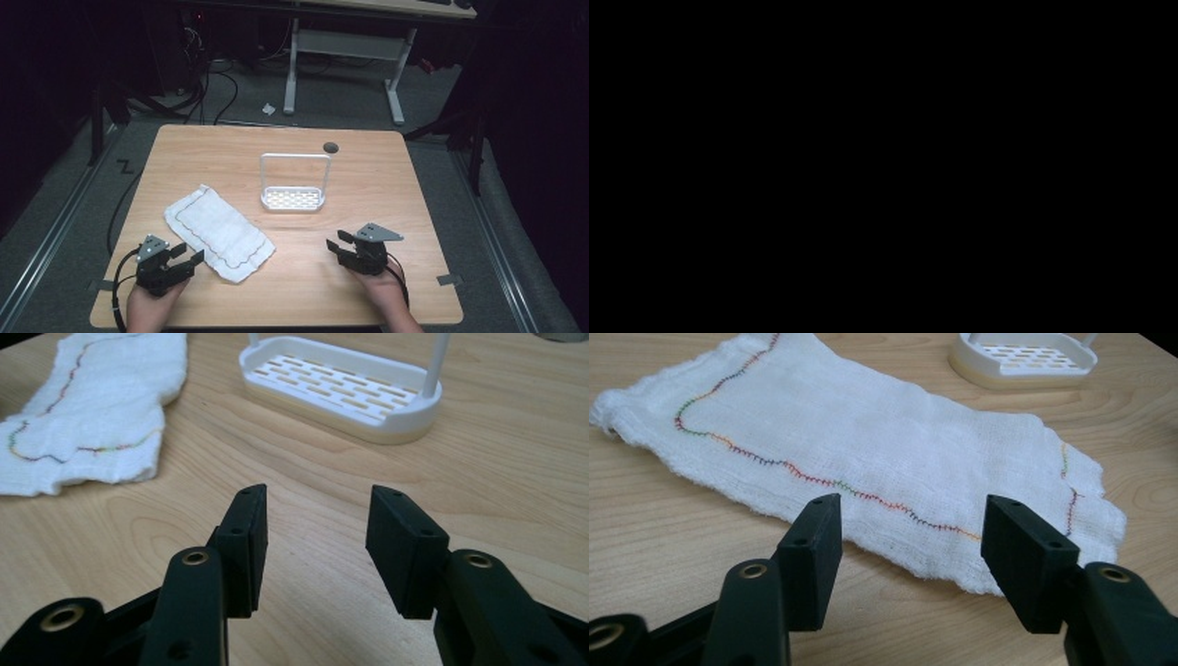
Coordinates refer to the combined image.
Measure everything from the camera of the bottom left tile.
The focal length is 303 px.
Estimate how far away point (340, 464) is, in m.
0.198
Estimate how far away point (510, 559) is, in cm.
14.5
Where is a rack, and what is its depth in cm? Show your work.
Pixel: (340, 386)
Opposite edges: (253, 389), (442, 389)
Size in pixels = 442 - 253 = 189 px
Actual size: about 14.2 cm
Distance from the camera = focal length * actual size / size in pixels = 303 * 14.2 / 189 = 22.8 cm
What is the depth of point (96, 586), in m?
0.158
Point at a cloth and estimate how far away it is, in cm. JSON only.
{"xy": [89, 409], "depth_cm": 24.8}
